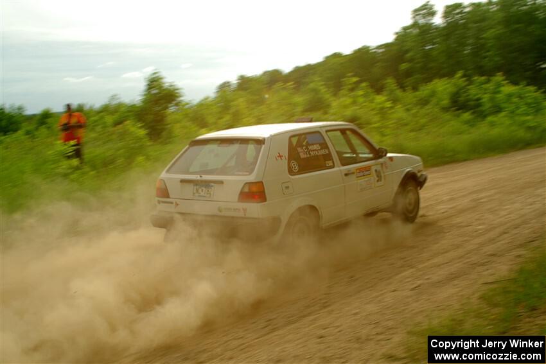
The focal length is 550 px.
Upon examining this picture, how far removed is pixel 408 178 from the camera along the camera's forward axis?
8.12m

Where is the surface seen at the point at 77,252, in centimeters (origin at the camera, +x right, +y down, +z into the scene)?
(-253, 91, 711)

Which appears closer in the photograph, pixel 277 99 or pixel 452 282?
pixel 452 282

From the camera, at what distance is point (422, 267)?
6.04m

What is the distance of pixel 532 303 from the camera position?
4418 millimetres

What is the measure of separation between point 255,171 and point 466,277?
7.81 ft

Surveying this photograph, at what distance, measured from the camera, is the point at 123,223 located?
30.0 feet

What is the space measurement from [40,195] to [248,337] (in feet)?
20.0

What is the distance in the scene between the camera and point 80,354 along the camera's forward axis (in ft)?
14.7

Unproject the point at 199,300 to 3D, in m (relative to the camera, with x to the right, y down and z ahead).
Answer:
(-0.70, 1.12, 5.20)

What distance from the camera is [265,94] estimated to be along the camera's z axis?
20.8m

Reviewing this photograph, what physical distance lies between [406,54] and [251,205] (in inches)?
1630

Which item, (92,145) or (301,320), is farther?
(92,145)

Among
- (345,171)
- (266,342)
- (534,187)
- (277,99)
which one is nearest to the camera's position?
(266,342)

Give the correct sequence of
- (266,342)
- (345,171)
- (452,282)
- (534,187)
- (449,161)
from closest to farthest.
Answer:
1. (266,342)
2. (452,282)
3. (345,171)
4. (534,187)
5. (449,161)

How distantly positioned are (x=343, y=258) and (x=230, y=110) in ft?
42.0

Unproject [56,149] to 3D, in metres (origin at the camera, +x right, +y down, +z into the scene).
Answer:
(-4.28, -0.65, 10.88)

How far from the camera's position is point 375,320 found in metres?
4.62

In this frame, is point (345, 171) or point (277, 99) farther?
point (277, 99)

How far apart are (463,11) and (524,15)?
568cm

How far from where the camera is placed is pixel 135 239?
24.6 ft

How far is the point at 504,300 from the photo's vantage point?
14.8 ft

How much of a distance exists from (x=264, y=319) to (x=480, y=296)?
1906 millimetres
